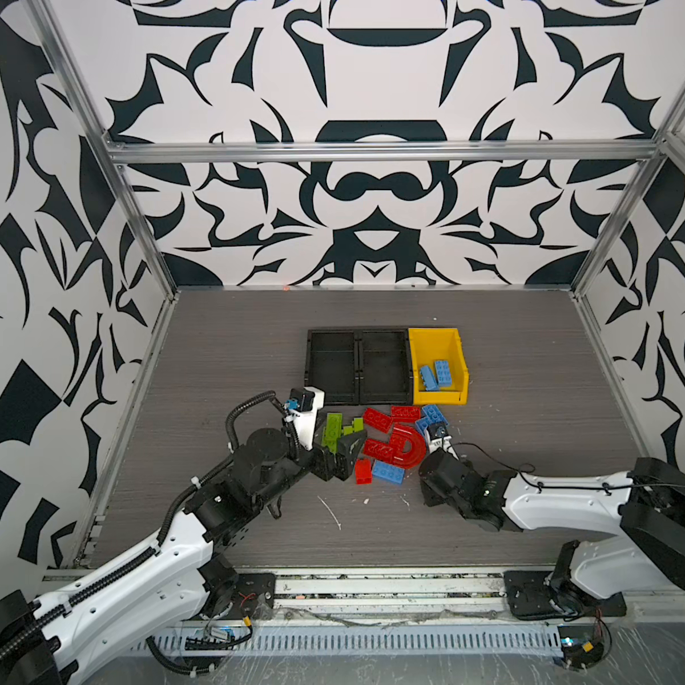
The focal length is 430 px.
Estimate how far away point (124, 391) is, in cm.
107.6
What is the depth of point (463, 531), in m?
0.829
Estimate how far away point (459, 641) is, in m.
0.718
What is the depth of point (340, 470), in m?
0.677
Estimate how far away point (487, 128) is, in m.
0.934
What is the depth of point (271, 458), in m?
0.566
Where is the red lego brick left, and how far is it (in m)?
(373, 418), 0.957 m
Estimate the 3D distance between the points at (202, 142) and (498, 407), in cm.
89.4
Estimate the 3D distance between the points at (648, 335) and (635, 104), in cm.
50.3
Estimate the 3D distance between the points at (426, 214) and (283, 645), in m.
0.959
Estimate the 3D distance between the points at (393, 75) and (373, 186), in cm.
25.1
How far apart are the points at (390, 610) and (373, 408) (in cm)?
39.2
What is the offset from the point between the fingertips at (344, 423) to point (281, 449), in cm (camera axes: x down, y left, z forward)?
-0.2, 7.9, -18.2
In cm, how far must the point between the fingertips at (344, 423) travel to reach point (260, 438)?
20.6
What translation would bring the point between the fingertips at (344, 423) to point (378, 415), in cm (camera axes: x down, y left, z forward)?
2.5, -7.0, 20.5
